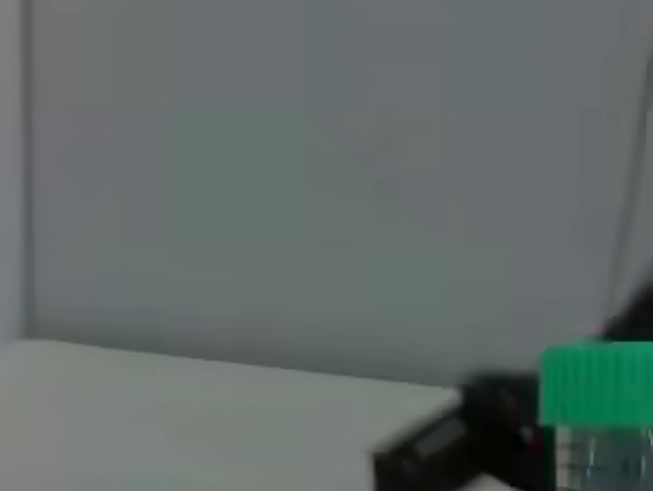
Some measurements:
What depth would a depth sensor at the camera report for point (227, 434) in millimeters? Tell me briefly. -> Point (227, 434) lies at roughly 751 mm from the camera.
How far apart, point to point, are point (227, 434) and point (169, 378) in millimeters? Tell me briefly. -> The direct distance between point (227, 434) and point (169, 378) works out to 87 mm.
For this image, determine the depth of point (227, 304). Give it in millimeters. Tell me briefly. -> Point (227, 304) sits 853 mm from the camera.
